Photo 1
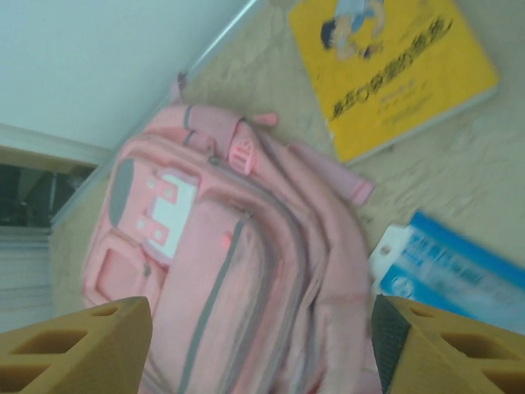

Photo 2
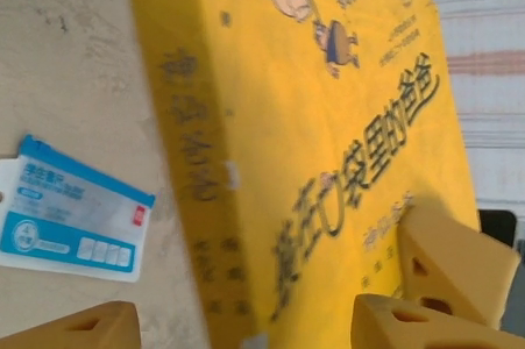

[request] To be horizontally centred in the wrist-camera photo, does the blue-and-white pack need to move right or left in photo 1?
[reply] left
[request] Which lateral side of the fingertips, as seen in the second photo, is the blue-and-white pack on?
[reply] left
